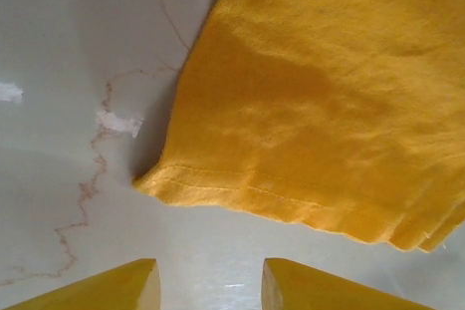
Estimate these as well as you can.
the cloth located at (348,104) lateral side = Right.
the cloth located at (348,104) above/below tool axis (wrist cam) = 2.4cm up.
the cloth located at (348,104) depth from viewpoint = 13.1cm.
